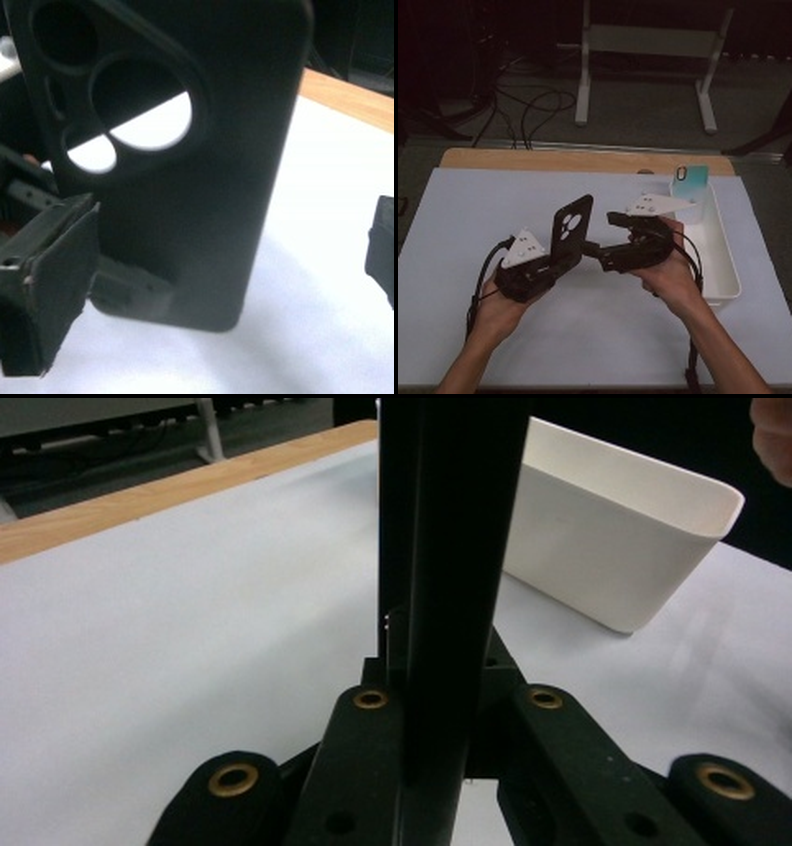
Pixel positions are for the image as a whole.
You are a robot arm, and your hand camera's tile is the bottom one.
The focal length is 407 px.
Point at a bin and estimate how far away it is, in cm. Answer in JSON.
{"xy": [617, 557], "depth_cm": 27.1}
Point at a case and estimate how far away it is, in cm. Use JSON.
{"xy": [449, 585], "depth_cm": 6.0}
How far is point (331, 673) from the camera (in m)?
0.26
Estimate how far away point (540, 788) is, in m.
0.06
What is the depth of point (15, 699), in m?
0.22
